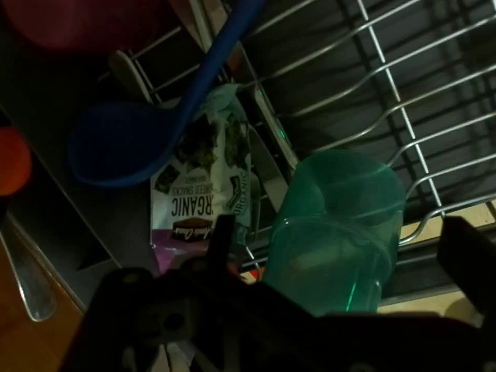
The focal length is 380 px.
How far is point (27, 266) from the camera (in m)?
0.290
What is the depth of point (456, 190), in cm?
31.3
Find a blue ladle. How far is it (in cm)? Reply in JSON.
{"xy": [125, 138], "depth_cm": 28.1}
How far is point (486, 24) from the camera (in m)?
0.262
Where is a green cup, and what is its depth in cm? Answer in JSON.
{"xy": [338, 221], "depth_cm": 23.0}
